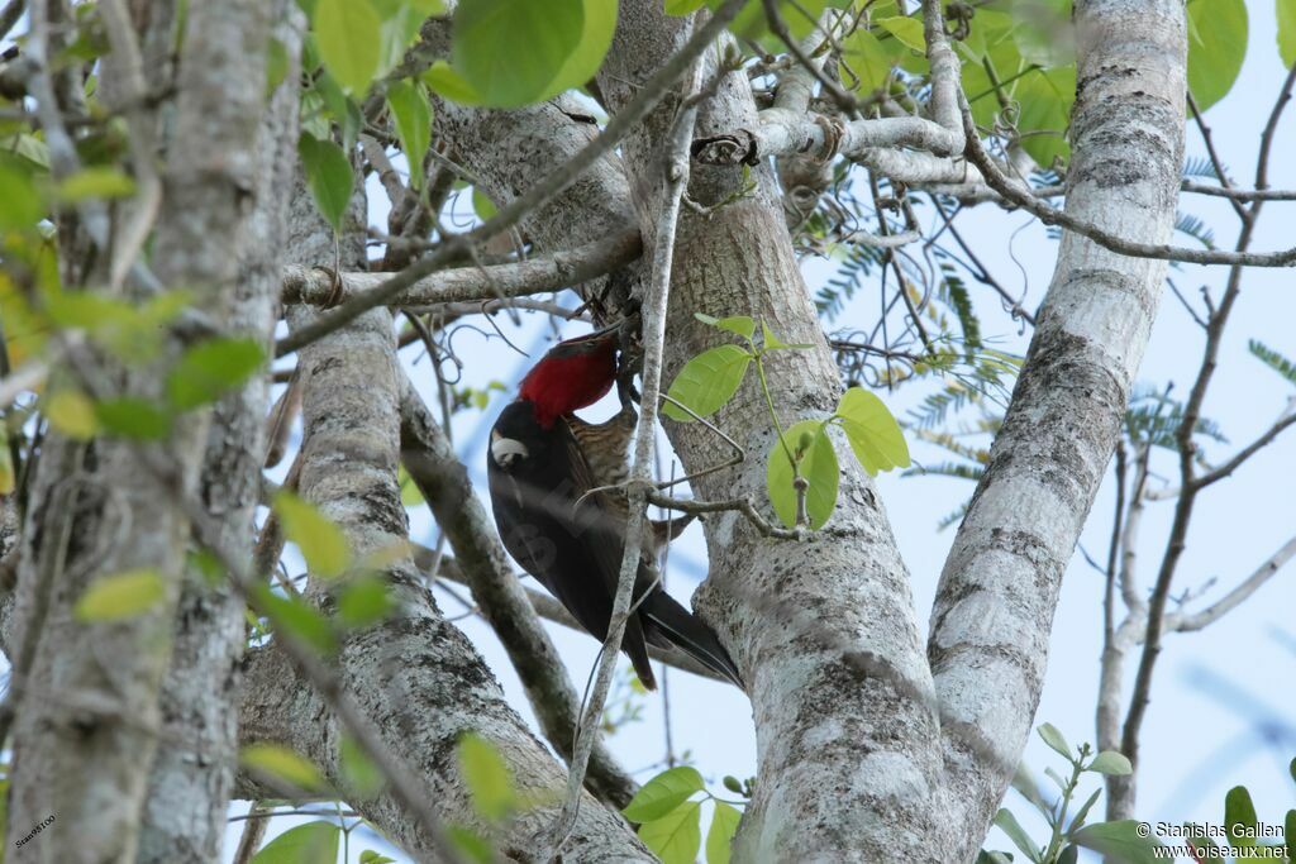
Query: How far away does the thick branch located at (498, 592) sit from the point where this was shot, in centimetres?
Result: Maybe 144.8 centimetres.
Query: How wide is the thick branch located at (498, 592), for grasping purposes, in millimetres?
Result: My estimate is 32 millimetres.
